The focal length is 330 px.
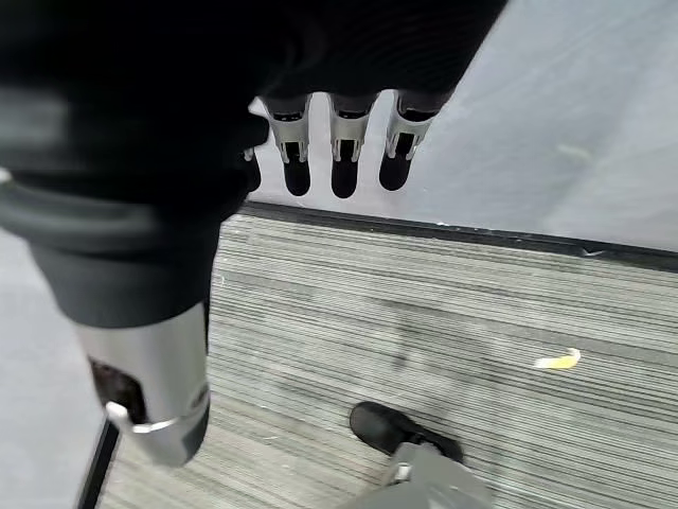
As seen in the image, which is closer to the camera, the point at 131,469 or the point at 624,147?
the point at 624,147

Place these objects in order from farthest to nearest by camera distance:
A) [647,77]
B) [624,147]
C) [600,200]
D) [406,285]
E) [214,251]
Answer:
[406,285]
[600,200]
[624,147]
[647,77]
[214,251]

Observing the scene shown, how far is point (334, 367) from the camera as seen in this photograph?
0.60 metres

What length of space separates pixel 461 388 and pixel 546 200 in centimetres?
30.8

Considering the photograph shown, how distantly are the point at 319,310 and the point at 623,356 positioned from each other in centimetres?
46.8

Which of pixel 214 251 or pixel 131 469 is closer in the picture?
pixel 214 251

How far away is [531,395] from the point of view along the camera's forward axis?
496 mm

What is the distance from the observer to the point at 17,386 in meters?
0.49

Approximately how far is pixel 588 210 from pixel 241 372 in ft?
2.10

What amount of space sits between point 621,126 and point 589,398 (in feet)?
1.21

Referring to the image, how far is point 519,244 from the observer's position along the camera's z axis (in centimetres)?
54.9

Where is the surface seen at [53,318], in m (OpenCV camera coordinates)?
(-0.423, 0.076, 0.531)

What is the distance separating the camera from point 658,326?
463mm

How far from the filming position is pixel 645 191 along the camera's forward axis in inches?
15.69

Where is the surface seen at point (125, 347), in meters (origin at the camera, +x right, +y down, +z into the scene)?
(-0.039, 0.015, 0.067)

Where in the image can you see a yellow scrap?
[559,362]

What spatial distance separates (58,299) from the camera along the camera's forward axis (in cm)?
6.4

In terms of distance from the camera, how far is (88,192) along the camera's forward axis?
0.05 meters
